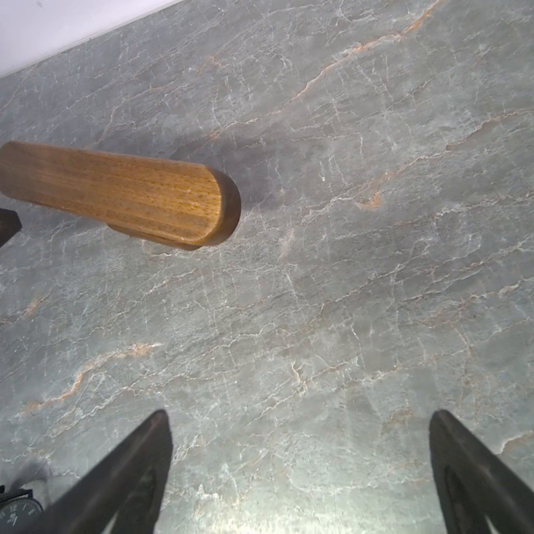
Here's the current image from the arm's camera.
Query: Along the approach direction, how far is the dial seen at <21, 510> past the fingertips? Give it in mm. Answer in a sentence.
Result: The dial seen at <21, 510> lies ahead of the gripper tips, along the gripper axis, by 73 mm.
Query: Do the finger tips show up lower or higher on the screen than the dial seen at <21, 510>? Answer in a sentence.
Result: In the picture, the finger tips appear higher than the dial seen at <21, 510>.
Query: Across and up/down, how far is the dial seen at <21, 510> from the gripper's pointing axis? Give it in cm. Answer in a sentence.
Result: To center the dial seen at <21, 510> on the tool axis, the gripper moves 23 cm left and 20 cm down.
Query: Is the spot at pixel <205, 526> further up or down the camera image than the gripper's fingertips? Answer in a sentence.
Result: In the camera image, the spot at pixel <205, 526> appears further down.
